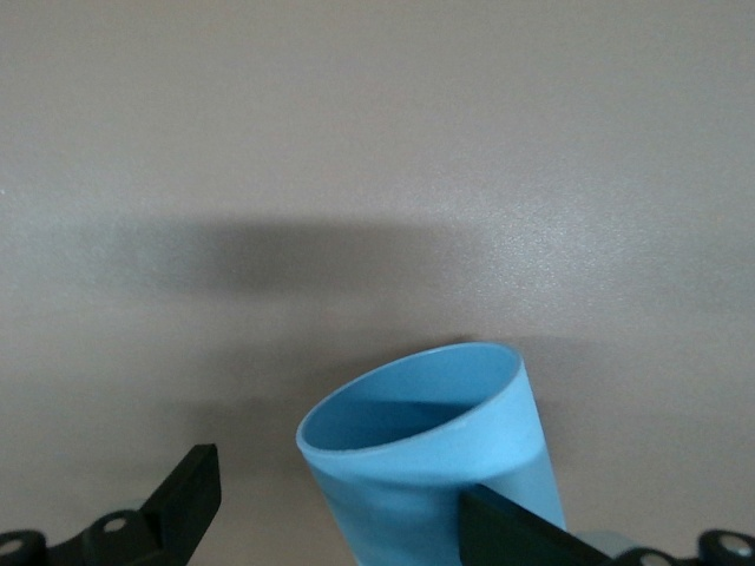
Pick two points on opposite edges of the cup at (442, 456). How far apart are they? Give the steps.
True size ~ 7.3 cm
Endpoints: (326, 499), (539, 422)
Size in pixels = sqrt((539 - 326)**2 + (499 - 422)**2) = 226 px
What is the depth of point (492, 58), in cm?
18.0
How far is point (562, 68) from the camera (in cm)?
17.9
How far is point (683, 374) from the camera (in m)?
0.181
